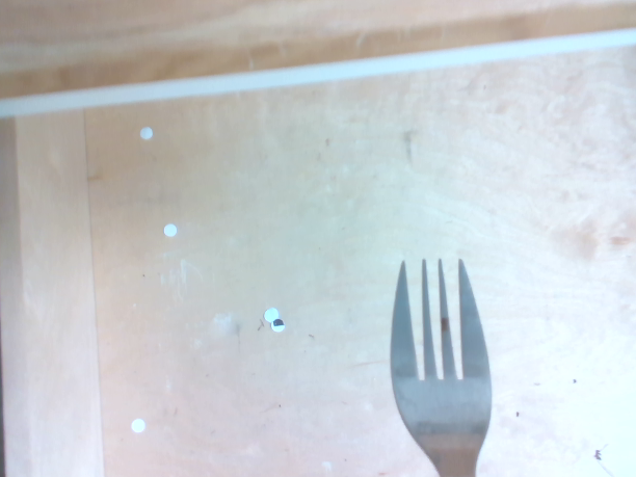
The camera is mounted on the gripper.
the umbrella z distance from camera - No umbrella in this image.
